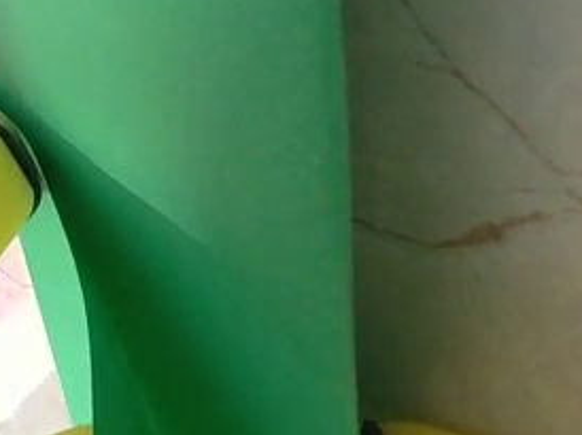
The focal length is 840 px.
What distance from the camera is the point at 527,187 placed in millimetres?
70

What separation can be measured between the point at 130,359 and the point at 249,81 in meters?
0.056

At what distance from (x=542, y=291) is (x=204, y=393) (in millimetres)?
49

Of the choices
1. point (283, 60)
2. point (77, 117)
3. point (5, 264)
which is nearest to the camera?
point (283, 60)

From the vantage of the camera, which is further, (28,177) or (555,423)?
(28,177)

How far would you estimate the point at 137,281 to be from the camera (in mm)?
109

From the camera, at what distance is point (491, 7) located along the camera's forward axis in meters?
0.064

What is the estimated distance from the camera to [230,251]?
0.302ft

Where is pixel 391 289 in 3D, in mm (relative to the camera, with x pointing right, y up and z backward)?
(10, -7, -88)

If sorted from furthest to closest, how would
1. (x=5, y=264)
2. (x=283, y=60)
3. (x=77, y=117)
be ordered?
(x=5, y=264) → (x=77, y=117) → (x=283, y=60)

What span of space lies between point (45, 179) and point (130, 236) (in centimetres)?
2.2

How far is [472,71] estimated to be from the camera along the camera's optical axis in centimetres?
6.8

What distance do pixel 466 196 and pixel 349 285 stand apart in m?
0.015

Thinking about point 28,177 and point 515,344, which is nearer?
point 515,344

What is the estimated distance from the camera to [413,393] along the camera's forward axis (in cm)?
9.4

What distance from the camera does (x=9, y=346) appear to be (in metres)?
0.186

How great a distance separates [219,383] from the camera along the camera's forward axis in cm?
10.4

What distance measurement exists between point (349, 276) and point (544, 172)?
0.022 metres

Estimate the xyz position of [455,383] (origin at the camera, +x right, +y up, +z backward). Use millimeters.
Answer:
(17, -17, -88)

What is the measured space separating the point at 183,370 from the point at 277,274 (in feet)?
0.092

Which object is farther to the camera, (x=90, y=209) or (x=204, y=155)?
(x=90, y=209)

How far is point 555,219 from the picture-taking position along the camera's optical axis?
2.75 inches

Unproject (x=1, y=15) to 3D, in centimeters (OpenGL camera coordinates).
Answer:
(-4.0, 2.8, -11.2)
